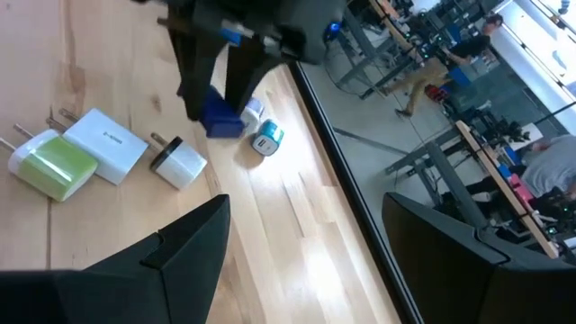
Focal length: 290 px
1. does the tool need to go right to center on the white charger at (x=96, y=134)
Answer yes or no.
No.
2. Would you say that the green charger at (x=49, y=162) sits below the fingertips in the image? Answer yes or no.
No.
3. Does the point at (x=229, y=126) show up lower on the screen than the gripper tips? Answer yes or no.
No.
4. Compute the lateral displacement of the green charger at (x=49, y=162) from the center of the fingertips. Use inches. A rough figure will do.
Left by 6 inches.
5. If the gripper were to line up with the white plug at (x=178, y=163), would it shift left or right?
Left.
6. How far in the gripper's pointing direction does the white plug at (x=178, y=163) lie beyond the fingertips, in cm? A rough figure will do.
12 centimetres.
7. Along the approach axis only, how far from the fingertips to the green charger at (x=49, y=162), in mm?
63 millimetres.
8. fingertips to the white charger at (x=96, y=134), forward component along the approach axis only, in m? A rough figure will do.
0.10 metres.
